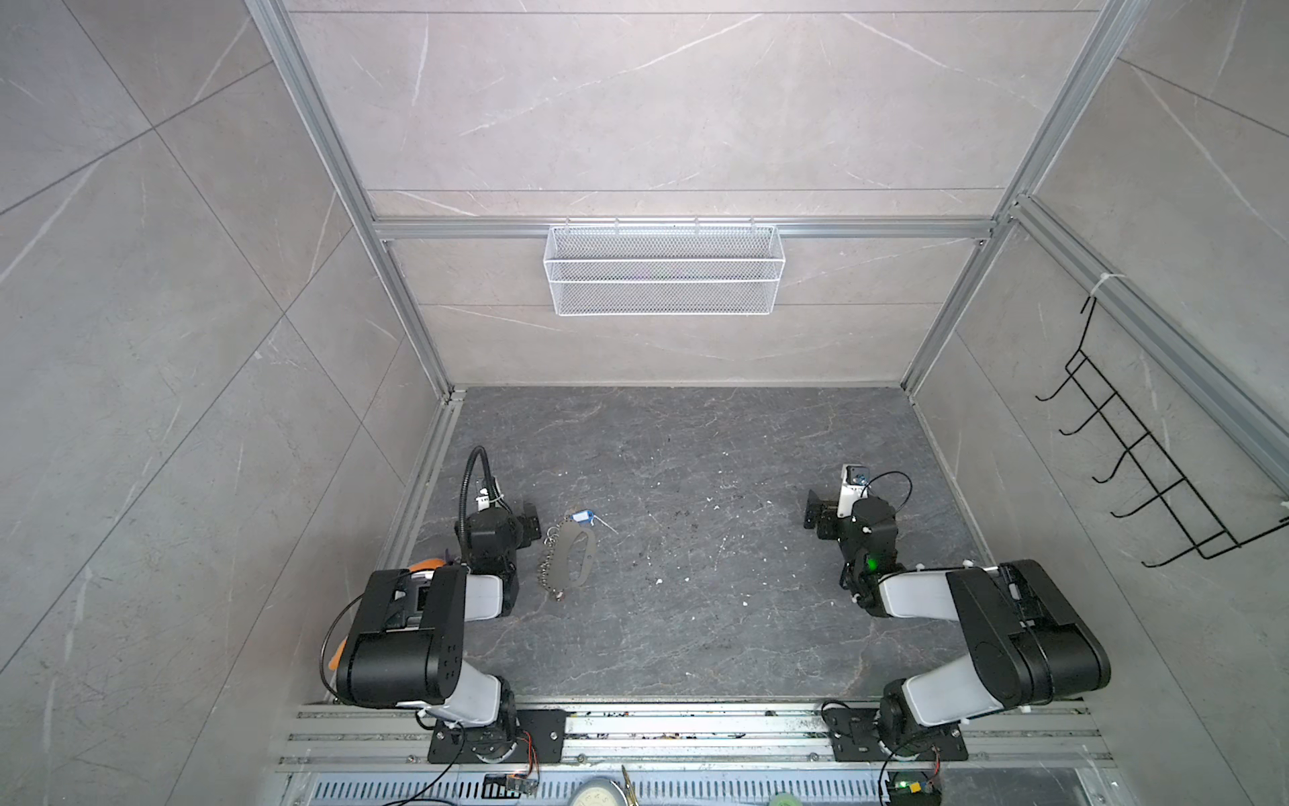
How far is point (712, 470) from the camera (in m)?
1.070
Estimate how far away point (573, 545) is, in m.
0.956
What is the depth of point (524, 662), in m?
0.823
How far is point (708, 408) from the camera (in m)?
1.188
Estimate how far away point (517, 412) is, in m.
1.178
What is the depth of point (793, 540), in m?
0.967
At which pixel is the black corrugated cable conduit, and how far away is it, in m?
(495, 498), 0.814 m
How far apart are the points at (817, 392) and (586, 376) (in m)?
0.584
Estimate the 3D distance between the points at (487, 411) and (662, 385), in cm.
43.5
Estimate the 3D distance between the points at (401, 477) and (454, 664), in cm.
70.1
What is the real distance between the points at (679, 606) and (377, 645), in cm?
53.5
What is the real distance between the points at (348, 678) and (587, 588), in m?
0.493
